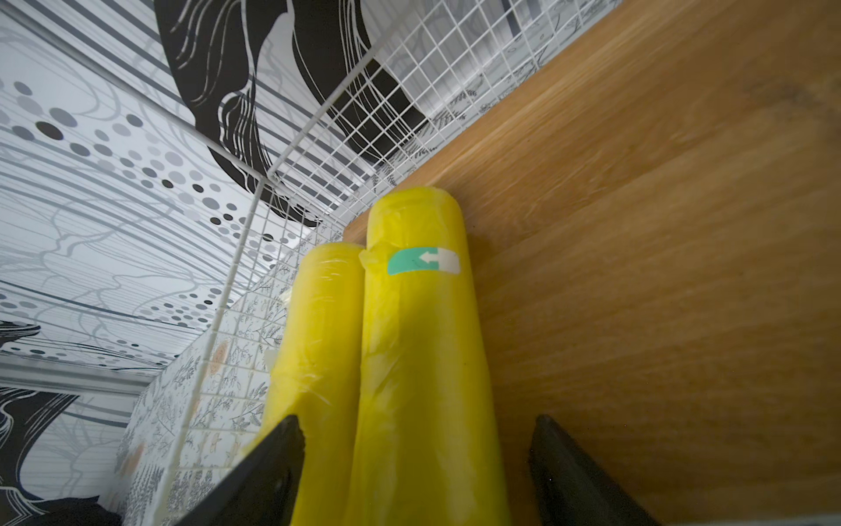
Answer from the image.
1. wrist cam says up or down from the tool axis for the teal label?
Up
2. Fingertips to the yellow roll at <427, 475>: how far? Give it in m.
0.017 m
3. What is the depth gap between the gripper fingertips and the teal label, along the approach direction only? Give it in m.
0.041 m
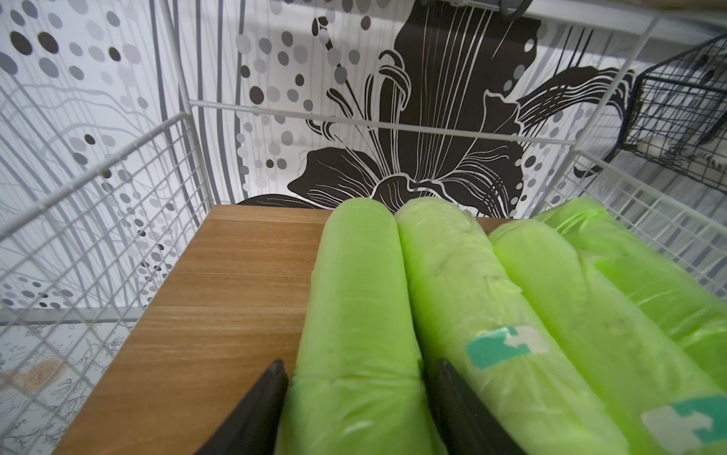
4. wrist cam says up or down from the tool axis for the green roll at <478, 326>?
Up
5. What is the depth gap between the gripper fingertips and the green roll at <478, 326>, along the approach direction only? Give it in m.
0.009 m
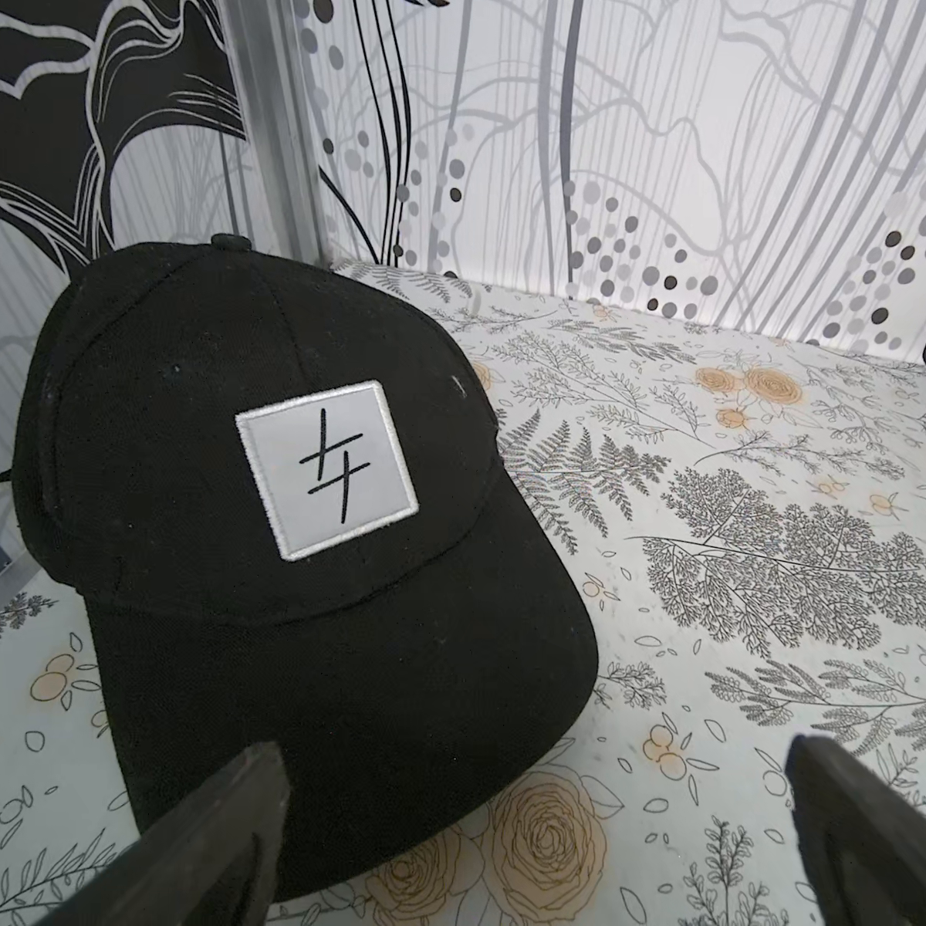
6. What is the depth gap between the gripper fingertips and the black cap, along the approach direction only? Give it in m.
0.081 m
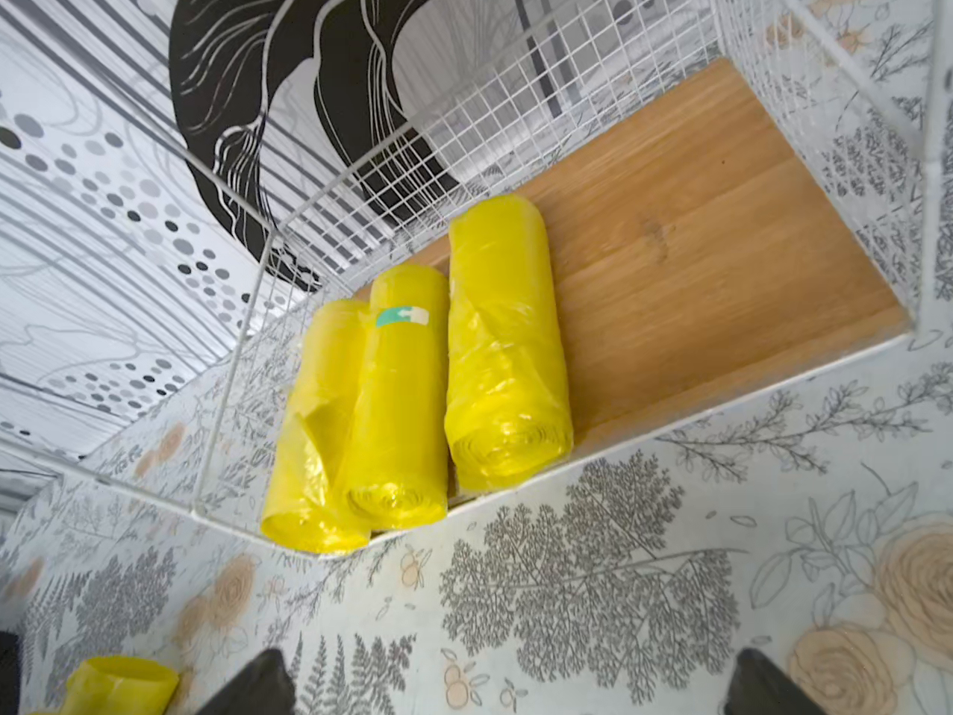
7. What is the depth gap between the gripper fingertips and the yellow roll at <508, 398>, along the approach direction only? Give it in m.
0.111 m
